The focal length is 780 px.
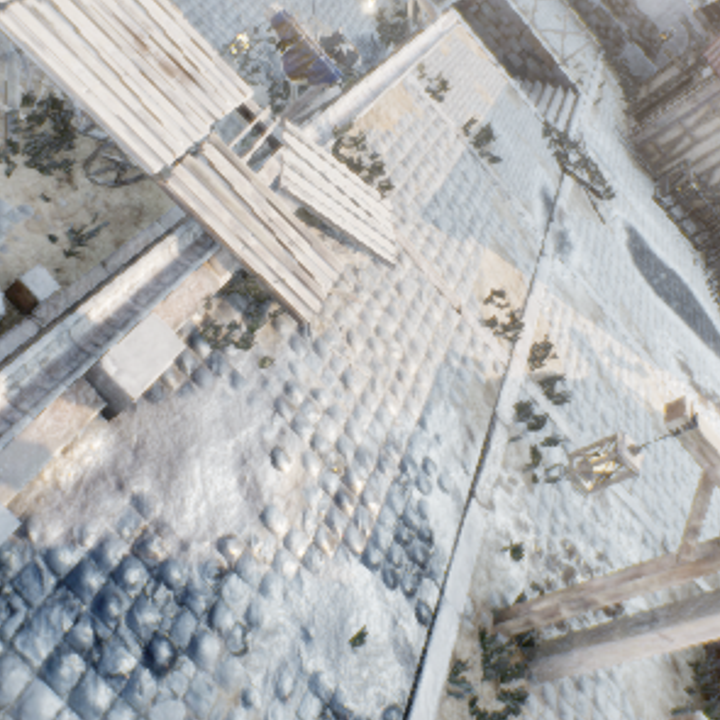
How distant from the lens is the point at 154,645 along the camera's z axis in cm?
566

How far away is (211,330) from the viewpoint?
707 cm

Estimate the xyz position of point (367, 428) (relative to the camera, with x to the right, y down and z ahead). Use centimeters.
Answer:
(7, 64, 825)

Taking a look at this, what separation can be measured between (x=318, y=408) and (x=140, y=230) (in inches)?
215

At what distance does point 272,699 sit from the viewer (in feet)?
20.2

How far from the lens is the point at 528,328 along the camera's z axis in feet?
38.9

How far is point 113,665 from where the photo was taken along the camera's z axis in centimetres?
540

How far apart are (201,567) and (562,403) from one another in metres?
6.72

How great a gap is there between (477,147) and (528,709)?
8.98 m

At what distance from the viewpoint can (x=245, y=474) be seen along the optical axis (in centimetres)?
684

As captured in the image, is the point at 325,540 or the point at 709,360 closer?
the point at 325,540

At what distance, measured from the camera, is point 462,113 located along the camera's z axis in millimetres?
14287

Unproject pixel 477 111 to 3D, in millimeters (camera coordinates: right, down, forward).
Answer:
(2309, -4957, 14891)

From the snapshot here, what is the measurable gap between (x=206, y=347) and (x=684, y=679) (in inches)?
298

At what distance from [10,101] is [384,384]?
7078mm

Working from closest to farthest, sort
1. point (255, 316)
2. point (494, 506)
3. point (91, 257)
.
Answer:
point (255, 316) → point (494, 506) → point (91, 257)

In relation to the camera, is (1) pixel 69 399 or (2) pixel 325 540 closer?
(1) pixel 69 399

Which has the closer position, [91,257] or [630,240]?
[91,257]

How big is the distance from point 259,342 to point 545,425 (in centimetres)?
493

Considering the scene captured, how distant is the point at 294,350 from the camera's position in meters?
7.96

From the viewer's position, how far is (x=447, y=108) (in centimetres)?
1389

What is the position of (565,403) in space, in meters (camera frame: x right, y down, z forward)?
(2.97, 0.55, 11.69)

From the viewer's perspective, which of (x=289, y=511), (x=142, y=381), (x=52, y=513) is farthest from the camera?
(x=289, y=511)
